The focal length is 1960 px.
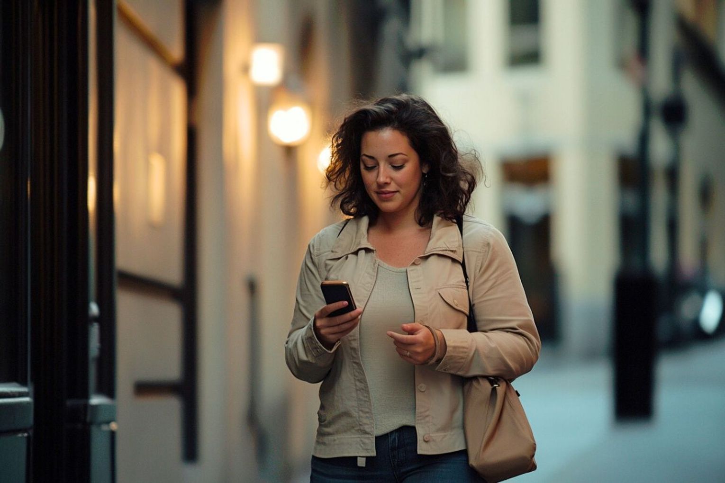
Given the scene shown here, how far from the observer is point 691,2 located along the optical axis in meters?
57.4

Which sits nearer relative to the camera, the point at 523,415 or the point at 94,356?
the point at 523,415

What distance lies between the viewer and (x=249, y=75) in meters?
12.8

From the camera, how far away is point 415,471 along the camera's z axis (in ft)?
17.8

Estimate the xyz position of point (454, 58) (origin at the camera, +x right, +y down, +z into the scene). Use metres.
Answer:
(2.18, -4.36, 46.62)

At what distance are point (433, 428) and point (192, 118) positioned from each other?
595cm

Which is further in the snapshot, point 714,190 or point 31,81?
point 714,190

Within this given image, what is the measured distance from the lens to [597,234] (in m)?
43.8

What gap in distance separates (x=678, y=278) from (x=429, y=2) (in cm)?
974

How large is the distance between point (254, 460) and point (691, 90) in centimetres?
4664

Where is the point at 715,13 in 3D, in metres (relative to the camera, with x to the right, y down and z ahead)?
(11.52, -7.46, 63.98)

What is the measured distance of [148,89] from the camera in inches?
371

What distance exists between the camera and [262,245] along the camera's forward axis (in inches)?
529

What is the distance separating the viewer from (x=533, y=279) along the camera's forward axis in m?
44.3

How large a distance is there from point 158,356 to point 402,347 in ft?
14.9

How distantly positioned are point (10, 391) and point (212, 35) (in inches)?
221

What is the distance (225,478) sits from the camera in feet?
37.2

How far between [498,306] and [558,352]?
36944 mm

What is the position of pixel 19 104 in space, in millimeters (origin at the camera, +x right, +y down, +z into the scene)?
(-1080, -432, 6173)

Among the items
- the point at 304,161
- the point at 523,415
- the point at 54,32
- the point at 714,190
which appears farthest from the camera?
the point at 714,190

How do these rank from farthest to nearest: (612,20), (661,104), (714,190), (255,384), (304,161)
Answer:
(714,190) > (612,20) > (661,104) > (304,161) > (255,384)

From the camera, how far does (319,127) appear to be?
16.8 meters

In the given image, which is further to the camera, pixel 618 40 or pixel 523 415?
pixel 618 40
